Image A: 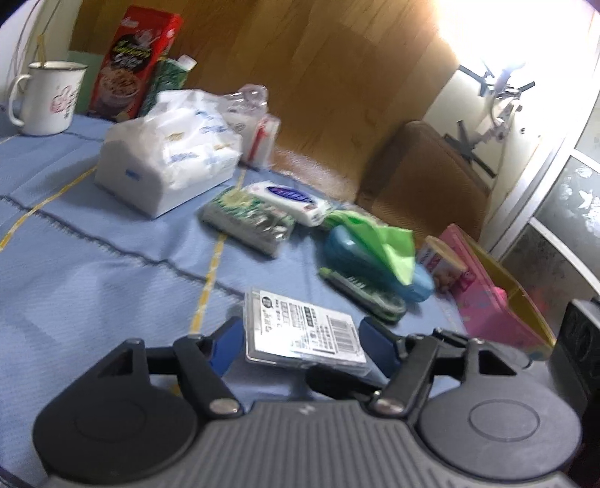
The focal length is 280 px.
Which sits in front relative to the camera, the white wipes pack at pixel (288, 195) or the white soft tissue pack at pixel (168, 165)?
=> the white soft tissue pack
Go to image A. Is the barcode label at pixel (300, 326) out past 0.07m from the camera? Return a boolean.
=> true
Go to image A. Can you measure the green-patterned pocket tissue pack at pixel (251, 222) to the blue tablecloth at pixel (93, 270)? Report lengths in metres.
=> 0.134m
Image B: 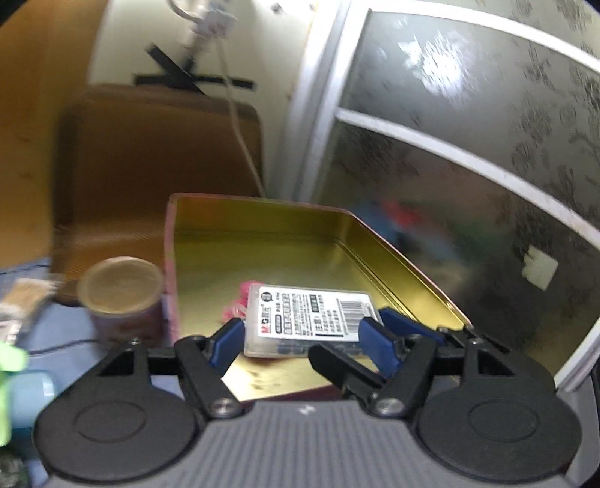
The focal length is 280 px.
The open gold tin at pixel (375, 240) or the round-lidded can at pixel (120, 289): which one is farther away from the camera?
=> the open gold tin
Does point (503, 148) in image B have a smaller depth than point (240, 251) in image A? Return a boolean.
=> false
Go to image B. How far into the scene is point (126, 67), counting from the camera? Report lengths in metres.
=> 0.271m
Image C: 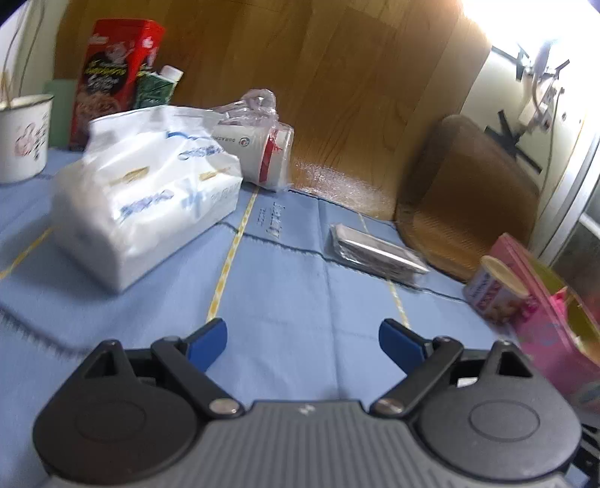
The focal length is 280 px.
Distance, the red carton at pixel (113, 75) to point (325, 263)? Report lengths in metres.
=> 0.332m
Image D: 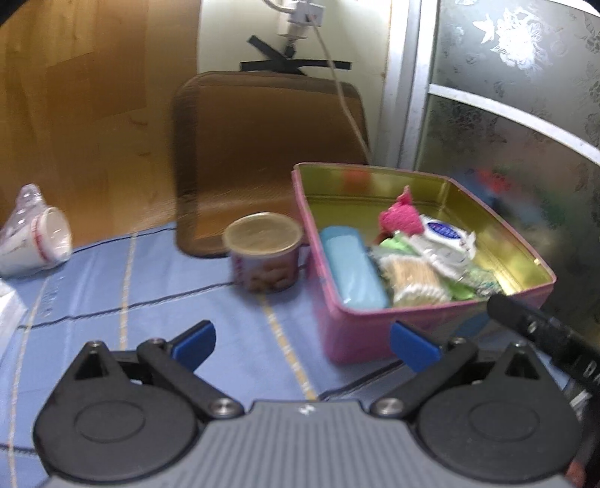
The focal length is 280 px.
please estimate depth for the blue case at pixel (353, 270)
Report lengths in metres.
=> 0.279m
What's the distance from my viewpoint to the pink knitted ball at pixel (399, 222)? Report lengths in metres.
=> 0.359m
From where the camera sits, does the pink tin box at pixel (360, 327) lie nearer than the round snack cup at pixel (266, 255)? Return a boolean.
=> true
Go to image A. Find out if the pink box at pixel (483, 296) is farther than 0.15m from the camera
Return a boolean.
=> true
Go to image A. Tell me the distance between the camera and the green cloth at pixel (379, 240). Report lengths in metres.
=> 0.268m
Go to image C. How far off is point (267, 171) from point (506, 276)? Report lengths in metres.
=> 0.334m
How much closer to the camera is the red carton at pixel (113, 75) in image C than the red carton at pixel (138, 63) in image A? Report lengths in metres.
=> 0.046m
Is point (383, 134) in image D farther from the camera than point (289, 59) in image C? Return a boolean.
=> true
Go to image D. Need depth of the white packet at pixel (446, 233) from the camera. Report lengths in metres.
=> 0.395m
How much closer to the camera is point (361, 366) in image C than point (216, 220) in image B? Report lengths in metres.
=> 0.218m
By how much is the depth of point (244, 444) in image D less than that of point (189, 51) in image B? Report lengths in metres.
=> 0.273m
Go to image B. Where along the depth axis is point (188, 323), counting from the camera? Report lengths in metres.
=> 0.258m
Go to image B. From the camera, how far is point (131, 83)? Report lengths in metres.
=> 0.291m
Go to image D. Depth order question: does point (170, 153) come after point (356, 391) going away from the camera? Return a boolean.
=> true
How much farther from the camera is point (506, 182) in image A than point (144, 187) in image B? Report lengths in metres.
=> 0.284m
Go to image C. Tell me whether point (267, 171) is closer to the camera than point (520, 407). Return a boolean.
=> false
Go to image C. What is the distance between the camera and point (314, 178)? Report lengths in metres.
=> 0.427m
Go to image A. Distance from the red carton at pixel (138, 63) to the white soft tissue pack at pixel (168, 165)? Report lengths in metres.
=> 0.249m
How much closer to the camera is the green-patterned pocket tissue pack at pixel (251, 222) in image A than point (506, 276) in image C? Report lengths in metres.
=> 0.059m
